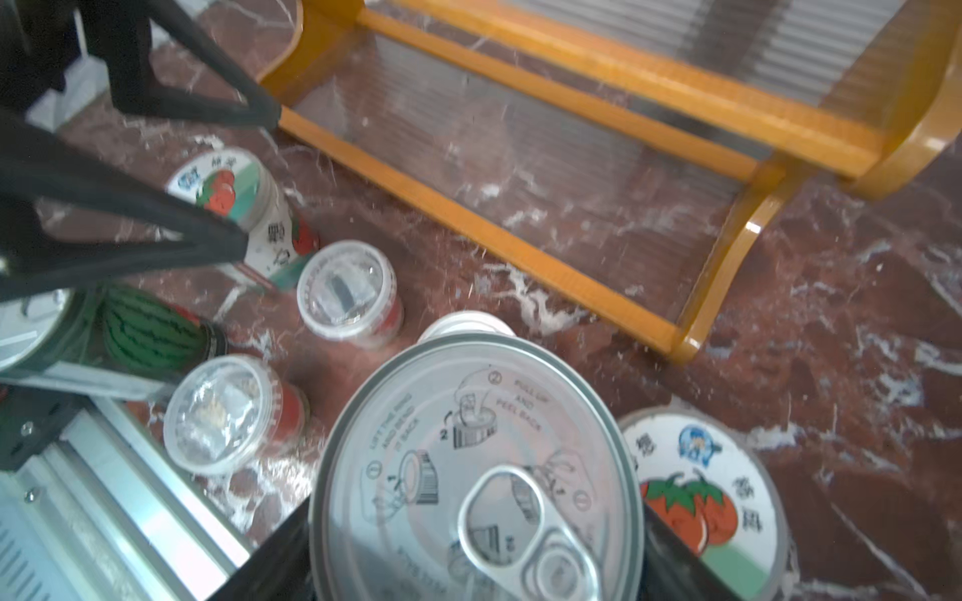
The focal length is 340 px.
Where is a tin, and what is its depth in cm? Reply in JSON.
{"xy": [476, 495], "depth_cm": 7.9}
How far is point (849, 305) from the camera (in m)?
0.264
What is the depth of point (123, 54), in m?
0.161
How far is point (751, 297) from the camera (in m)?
0.274
